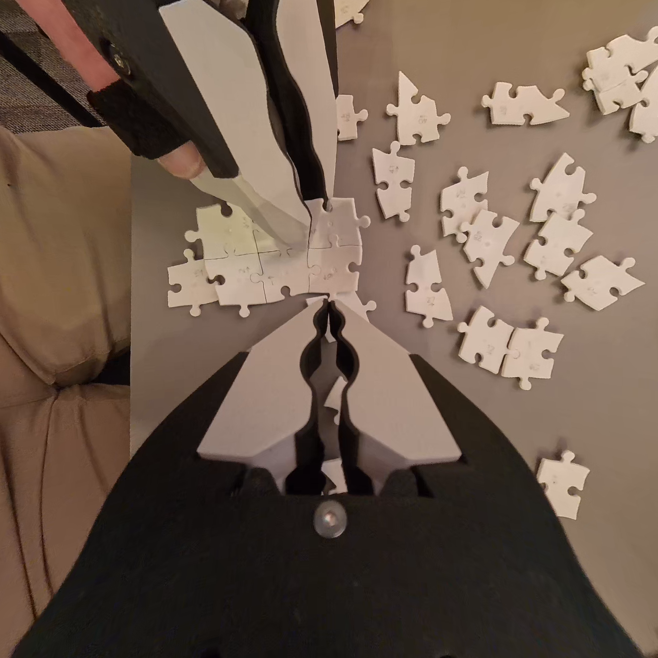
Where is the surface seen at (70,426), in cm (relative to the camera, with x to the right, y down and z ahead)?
(-21.4, 8.1, 22.9)

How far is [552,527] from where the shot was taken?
0.172ft

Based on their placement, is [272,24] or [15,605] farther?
[15,605]

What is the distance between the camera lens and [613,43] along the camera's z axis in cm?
15.5

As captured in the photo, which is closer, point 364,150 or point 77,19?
point 77,19

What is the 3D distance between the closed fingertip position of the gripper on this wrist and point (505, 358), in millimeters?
103

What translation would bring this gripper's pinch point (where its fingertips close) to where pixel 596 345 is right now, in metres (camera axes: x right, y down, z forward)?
(0.150, 0.024, 0.003)

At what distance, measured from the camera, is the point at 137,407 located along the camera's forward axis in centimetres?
16.1

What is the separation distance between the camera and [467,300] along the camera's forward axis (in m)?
0.158

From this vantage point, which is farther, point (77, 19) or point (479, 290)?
point (479, 290)

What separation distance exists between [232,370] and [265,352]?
0.042 ft

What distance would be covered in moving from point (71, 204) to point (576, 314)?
1.187ft

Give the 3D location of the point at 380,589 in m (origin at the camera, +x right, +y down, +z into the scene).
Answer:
(0.008, 0.039, 0.042)

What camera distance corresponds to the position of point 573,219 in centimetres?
15.3

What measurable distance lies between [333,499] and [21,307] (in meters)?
0.291

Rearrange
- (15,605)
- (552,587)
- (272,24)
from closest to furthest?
(552,587)
(272,24)
(15,605)

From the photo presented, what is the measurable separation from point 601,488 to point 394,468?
17.0 centimetres

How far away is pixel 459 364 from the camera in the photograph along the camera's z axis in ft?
0.516

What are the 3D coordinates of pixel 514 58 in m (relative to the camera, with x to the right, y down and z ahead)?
(0.109, -0.158, 0.162)

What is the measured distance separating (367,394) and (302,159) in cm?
11.4

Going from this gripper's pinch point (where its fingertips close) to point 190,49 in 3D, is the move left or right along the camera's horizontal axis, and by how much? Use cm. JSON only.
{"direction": "left", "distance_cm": 3.9}

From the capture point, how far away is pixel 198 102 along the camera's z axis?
0.082m

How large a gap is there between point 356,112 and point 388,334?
13.3cm

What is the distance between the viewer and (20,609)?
0.189 metres

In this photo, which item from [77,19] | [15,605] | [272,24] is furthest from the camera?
[15,605]

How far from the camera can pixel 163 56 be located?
0.072m

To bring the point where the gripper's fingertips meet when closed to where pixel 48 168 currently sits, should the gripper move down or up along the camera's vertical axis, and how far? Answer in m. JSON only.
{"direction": "up", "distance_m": 0.111}
